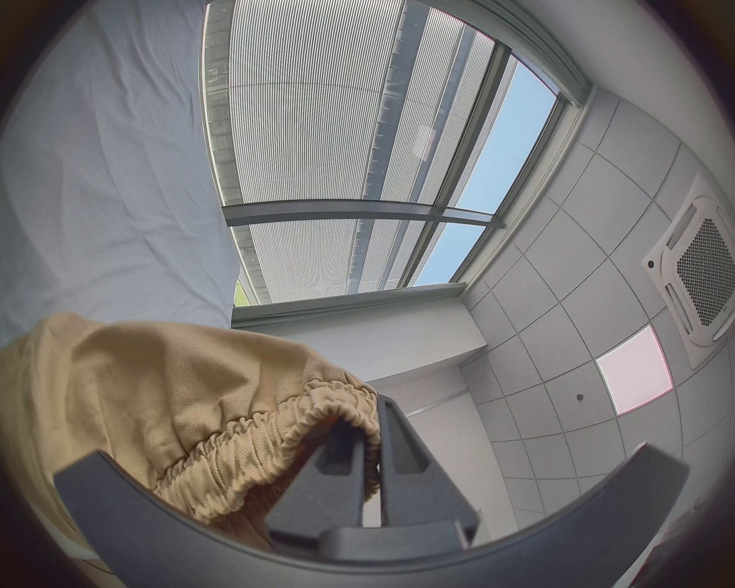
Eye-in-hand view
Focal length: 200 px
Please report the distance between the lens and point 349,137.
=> 40.2 inches.
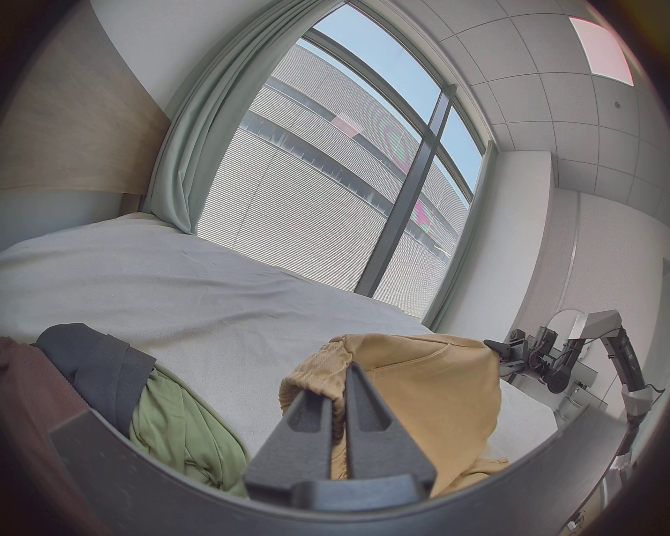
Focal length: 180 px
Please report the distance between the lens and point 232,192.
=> 35.3 inches.
